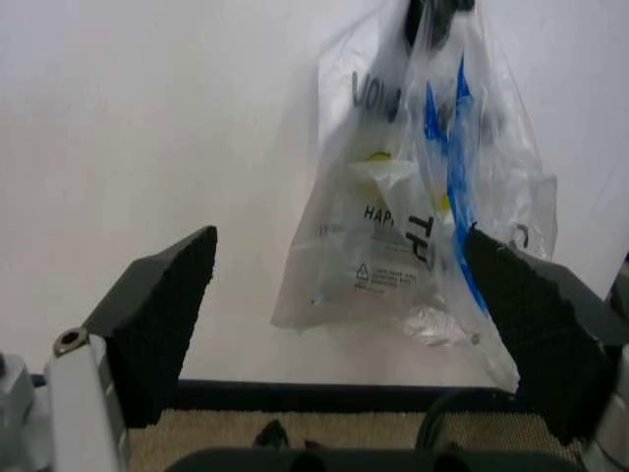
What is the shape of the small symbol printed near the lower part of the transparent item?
A triangle
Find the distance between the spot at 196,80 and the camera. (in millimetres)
406 mm
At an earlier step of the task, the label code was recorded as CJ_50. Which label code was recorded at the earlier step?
CJ_50
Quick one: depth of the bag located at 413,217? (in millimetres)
376 mm
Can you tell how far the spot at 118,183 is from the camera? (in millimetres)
432 mm
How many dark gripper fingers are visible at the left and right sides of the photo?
Two
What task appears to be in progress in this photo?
The gripper appears to be positioned to handle a clear plastic bag on a white surface.
